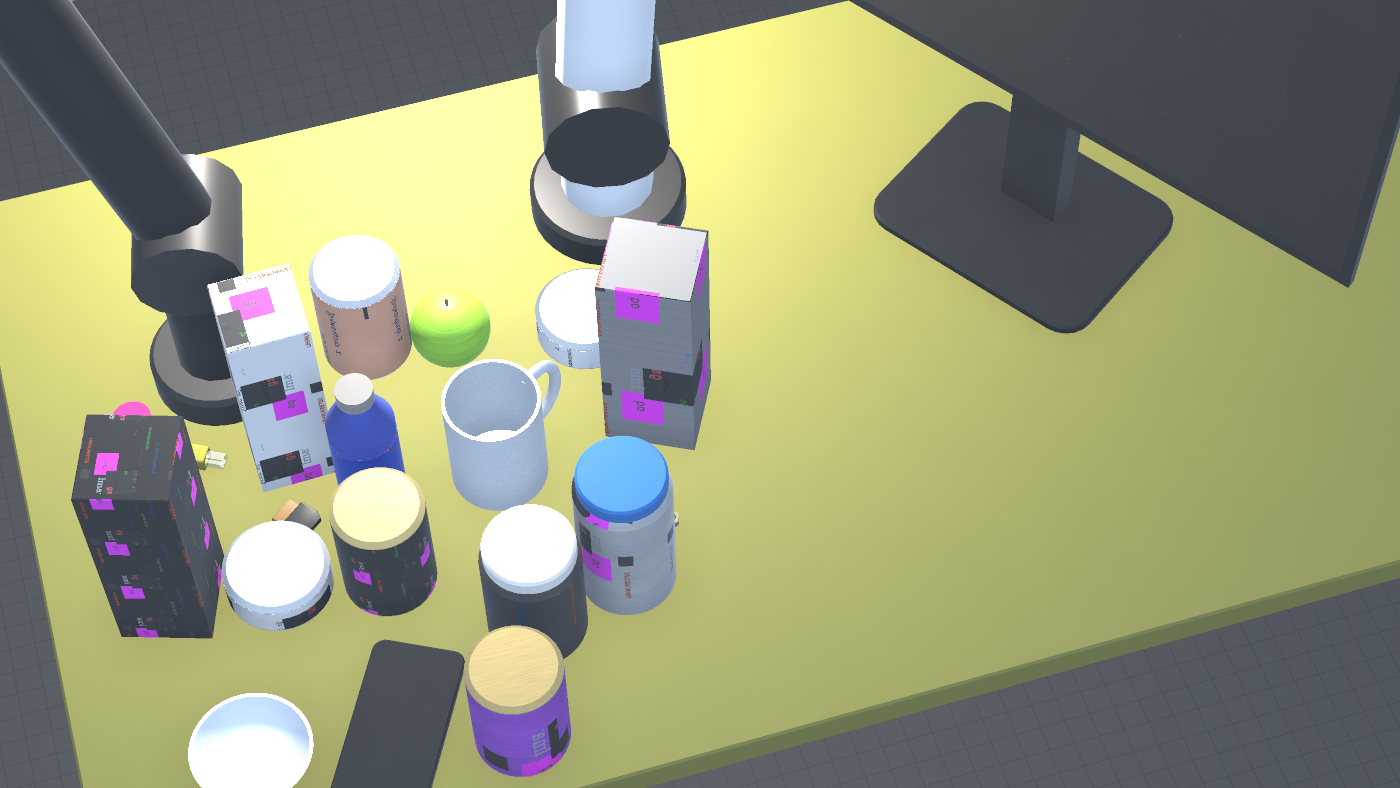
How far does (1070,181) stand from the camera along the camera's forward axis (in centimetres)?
239.9

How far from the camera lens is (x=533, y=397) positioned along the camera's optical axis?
2.243 meters

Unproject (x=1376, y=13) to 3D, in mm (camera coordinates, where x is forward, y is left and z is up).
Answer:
(1974, -474, 267)

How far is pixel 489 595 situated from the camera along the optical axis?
2.127 meters

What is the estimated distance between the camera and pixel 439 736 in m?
2.151

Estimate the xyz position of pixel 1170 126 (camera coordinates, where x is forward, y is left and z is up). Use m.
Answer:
(2.210, -0.369, 0.210)

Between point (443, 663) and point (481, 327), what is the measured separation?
11.69 inches

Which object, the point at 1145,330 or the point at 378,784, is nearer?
the point at 378,784

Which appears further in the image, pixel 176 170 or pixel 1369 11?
pixel 176 170

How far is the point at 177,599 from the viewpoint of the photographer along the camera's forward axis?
2.161 m

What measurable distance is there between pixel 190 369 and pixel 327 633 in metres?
0.258

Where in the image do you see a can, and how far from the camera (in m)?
[383, 541], 2.131 m

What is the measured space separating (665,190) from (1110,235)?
38.3cm

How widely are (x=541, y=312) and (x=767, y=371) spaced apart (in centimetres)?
19.4

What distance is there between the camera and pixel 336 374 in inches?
92.62

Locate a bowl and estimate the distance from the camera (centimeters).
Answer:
[251, 744], 215.4 centimeters

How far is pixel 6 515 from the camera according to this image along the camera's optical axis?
10.462 ft

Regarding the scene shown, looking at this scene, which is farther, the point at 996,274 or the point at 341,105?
the point at 341,105

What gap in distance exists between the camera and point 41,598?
3127 millimetres
